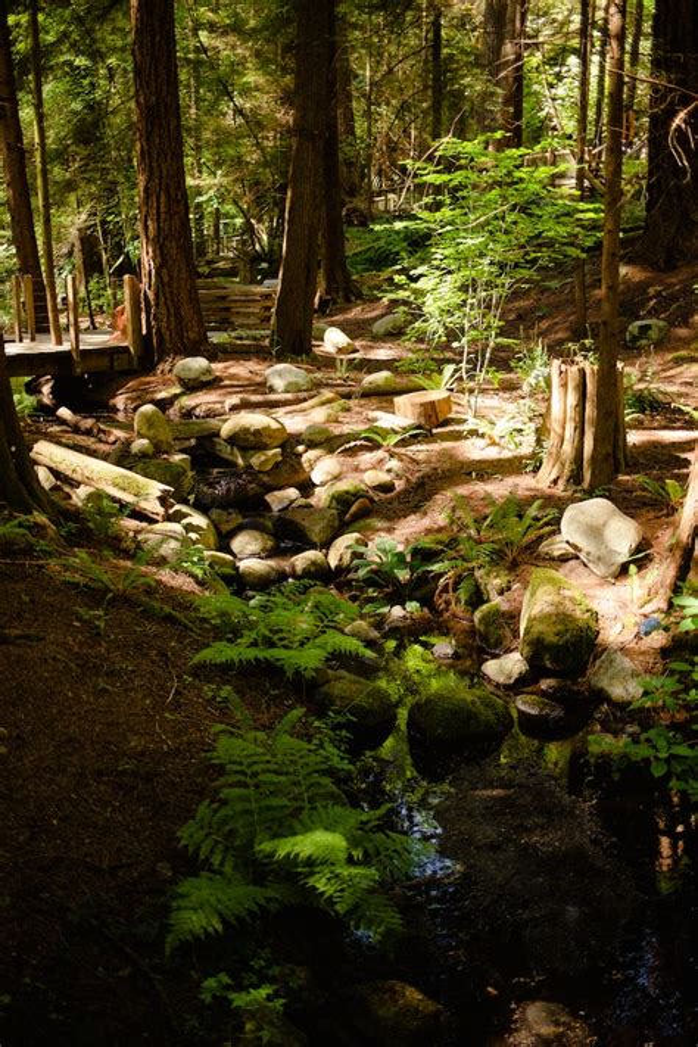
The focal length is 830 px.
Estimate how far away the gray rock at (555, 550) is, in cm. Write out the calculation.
Endpoints: (538, 553), (577, 553)
True size ~ 32.9 cm
Size in the image = 577 - 538 = 39 px
Distance = focal length * true size / size in the image = 830 * 32.9 / 39 = 700.2 cm
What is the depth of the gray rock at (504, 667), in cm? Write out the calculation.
Endpoints: (485, 677), (526, 663)
True size ~ 33.1 cm
Size in the image = sqrt((526 - 485)**2 + (677 - 663)**2) = 43 px
Distance = focal length * true size / size in the image = 830 * 33.1 / 43 = 638.9 cm
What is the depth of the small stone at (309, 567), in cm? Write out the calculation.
Endpoints: (289, 565), (329, 565)
True size ~ 38.1 cm
Size in the image = 329 - 289 = 40 px
Distance = focal length * true size / size in the image = 830 * 38.1 / 40 = 790.6 cm
